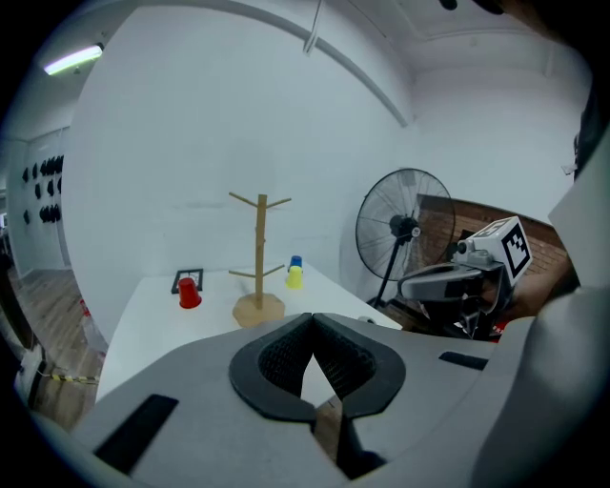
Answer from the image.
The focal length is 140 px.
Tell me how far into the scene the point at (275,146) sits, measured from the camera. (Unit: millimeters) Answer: 579 mm
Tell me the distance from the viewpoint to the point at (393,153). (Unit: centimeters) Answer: 110.6 cm
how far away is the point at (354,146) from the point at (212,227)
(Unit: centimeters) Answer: 96.0 cm
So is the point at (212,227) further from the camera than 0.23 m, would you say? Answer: Yes
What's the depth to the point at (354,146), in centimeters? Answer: 82.8 cm
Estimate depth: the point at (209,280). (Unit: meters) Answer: 0.505 m
